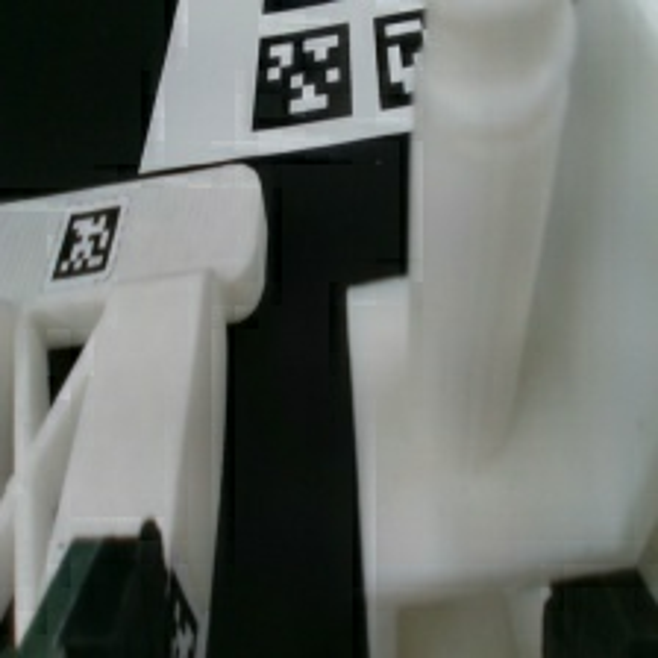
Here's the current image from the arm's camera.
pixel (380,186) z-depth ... 19.6 cm
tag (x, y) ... (86,245)
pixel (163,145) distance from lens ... 22.3 cm
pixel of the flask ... no flask in this image
